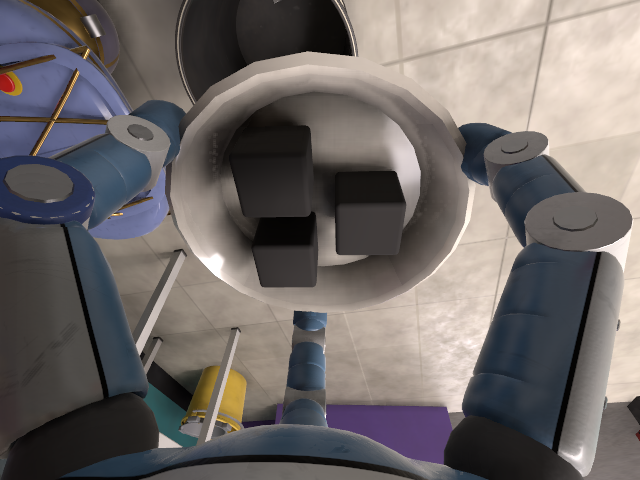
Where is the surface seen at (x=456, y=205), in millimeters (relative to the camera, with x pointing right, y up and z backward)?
(52, 13, -119)

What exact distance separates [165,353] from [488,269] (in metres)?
1.569

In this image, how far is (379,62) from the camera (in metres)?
0.722

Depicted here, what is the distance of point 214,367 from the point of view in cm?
167.4

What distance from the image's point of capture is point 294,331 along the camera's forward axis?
158 mm

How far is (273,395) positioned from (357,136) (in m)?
2.067

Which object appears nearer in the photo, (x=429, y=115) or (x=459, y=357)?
(x=429, y=115)

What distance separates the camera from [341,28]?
660mm

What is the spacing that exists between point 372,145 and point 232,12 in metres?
0.666

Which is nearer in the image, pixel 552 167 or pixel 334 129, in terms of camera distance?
pixel 552 167

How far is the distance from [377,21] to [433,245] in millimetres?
717

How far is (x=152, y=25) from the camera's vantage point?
0.688 m

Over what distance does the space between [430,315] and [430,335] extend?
156 mm

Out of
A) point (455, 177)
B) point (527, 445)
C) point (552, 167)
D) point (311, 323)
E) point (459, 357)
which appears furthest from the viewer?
point (459, 357)

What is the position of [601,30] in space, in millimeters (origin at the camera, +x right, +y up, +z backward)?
(603, 449, -670)

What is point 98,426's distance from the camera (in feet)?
0.146

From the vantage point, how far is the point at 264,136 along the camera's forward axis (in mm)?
112

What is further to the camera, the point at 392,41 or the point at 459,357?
the point at 459,357

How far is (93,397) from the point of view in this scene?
45 mm

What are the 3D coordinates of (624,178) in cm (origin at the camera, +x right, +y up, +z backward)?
(87.2, 17.6, -89.5)

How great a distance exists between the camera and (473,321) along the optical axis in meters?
1.361

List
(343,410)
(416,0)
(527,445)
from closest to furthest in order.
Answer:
(527,445) → (416,0) → (343,410)

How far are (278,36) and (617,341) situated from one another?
6.123 ft
